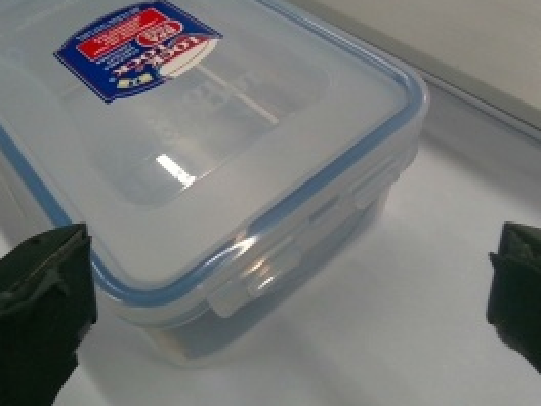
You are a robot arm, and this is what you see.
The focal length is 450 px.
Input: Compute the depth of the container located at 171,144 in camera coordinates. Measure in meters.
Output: approx. 0.15 meters
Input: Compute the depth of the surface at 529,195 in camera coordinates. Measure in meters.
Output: approx. 0.20 meters
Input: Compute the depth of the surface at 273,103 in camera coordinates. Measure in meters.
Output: approx. 0.16 meters
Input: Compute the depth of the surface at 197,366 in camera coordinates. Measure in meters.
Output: approx. 0.17 meters
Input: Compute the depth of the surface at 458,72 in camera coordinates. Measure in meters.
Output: approx. 0.23 meters
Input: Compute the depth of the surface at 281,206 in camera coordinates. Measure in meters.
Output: approx. 0.13 meters
